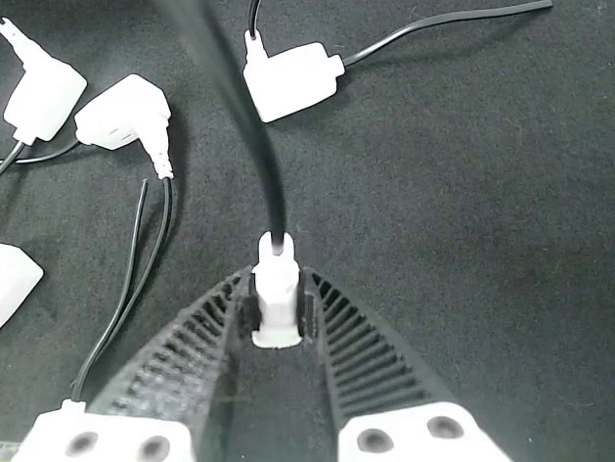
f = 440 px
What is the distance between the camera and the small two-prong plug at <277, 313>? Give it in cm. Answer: About 12.9 centimeters from the camera.
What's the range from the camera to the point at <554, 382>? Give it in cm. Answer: I'd say 21.3 centimeters.
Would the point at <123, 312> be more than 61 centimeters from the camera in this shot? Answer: no
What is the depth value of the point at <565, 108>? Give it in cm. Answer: Its depth is about 24.3 centimeters.
